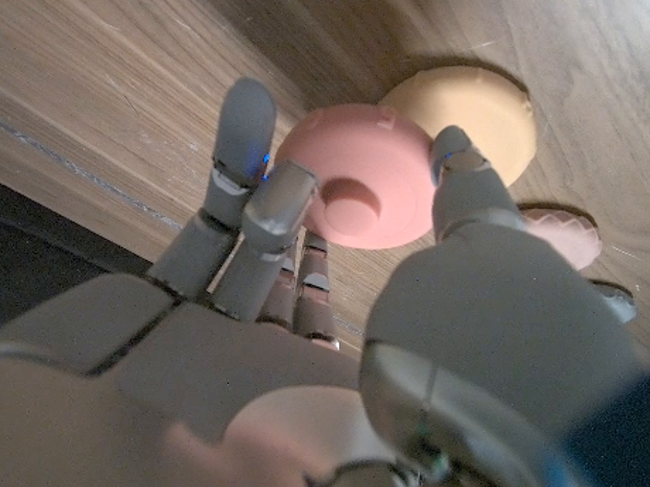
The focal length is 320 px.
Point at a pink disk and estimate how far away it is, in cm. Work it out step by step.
Pixel: (361, 192)
Edge pixels: (354, 105), (354, 247)
Span in the image = 247 - 105 = 142 px
True span: about 5.8 cm
Distance = focal length * true span / span in the image = 320 * 5.8 / 142 = 13.1 cm
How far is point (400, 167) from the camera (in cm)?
12.2
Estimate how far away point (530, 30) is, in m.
0.139
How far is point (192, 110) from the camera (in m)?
0.250
